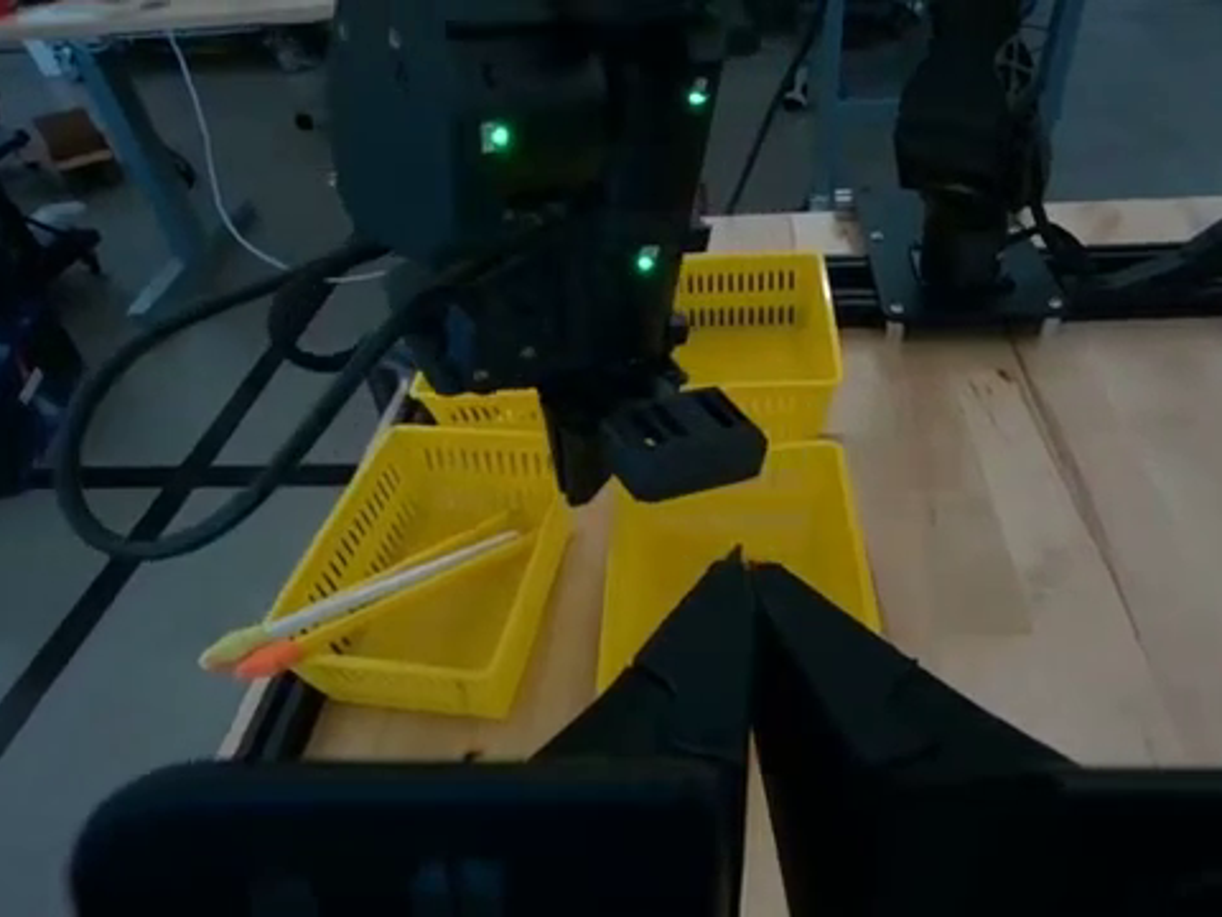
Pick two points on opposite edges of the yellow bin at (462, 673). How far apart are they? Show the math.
Physical size ≈ 14.6 cm
Edge pixels: (377, 704), (465, 430)
Size in the image = √((465 − 377)² + (704 − 430)²) = 288 px
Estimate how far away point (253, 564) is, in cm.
158.2
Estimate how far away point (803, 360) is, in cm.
55.6
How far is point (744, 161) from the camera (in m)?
2.69
